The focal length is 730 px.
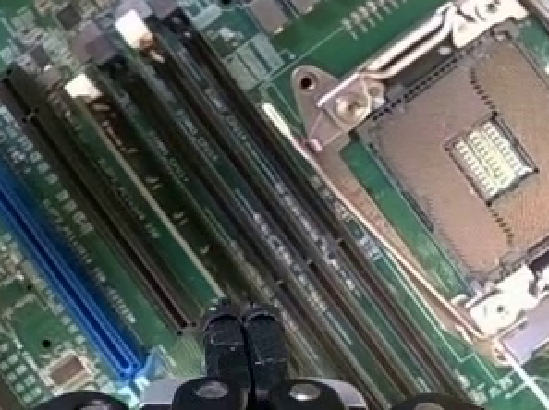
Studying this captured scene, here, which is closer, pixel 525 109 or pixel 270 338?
pixel 270 338

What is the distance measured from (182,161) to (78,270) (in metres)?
0.043

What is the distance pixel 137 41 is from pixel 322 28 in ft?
0.173

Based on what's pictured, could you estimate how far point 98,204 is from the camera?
0.198 m

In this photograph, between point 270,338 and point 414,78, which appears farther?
point 414,78

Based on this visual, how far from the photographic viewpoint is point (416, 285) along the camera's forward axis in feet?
0.696

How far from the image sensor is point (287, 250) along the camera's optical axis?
0.209m

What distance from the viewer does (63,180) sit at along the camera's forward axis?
0.644 ft

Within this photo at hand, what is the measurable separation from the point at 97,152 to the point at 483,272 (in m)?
0.113

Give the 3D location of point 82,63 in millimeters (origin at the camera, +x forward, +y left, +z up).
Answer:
(198, 54, 40)

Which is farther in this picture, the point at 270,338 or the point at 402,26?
the point at 402,26

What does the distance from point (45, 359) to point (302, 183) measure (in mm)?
92

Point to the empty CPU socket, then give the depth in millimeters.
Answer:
[492,152], 209 millimeters

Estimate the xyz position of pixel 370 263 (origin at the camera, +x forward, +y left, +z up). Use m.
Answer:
(0.210, -0.026, -0.016)

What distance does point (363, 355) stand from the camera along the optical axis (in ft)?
0.699

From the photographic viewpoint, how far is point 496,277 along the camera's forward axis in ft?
0.692

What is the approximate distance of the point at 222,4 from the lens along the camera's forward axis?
20.0cm

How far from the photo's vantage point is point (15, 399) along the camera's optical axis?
0.702 feet
